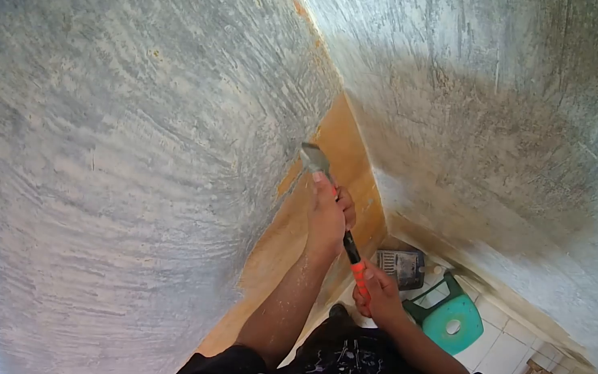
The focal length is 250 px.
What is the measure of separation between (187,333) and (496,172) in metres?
0.596

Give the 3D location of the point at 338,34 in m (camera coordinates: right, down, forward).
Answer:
(0.046, -0.183, 0.253)

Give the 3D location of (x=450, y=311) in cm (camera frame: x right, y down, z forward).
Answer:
(59.4, 48.4, 74.9)

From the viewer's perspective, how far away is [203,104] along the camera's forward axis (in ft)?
0.734

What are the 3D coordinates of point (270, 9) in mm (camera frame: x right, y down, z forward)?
(-30, -185, 210)

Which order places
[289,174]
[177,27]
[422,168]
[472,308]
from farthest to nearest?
[472,308]
[422,168]
[289,174]
[177,27]

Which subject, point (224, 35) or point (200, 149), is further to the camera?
point (200, 149)

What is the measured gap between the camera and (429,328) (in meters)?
0.772

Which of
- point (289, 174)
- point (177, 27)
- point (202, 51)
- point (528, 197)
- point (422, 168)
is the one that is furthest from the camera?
point (422, 168)

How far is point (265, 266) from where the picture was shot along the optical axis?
1.629 feet

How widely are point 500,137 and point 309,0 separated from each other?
0.263 metres

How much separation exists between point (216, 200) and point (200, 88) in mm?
146

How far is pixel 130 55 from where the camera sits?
5.66 inches

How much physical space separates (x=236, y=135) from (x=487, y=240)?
604 millimetres

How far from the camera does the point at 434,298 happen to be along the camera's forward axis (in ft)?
3.817

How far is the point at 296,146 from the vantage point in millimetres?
366

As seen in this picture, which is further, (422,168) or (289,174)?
(422,168)

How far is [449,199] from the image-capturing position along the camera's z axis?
0.455 m

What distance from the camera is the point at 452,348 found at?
74.1 centimetres

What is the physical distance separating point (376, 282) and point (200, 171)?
32.1cm

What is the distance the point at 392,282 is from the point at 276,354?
0.234m

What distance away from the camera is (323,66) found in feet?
1.035

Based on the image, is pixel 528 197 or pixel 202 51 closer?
pixel 202 51
